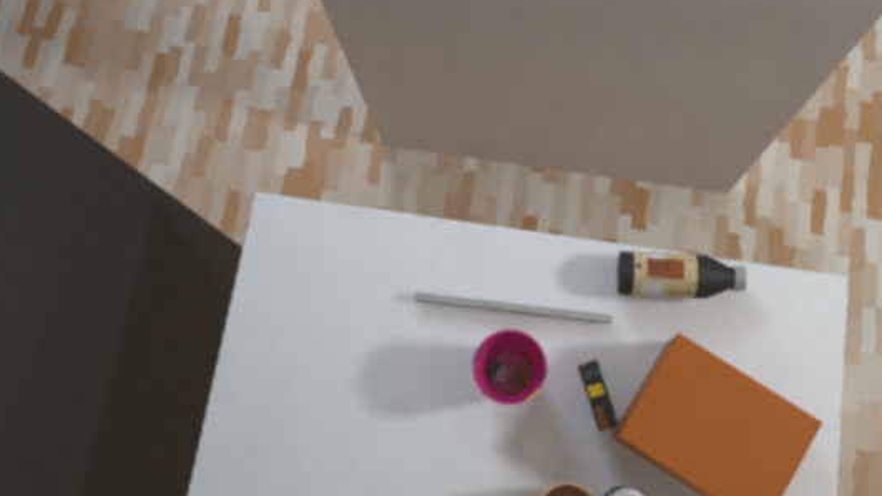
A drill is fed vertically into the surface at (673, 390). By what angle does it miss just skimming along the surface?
90 degrees
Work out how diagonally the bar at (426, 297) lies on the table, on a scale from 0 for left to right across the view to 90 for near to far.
8 degrees
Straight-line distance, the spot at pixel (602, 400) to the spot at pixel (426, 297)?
241 mm
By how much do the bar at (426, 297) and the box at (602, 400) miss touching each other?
48 mm
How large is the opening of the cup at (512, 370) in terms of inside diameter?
79 mm
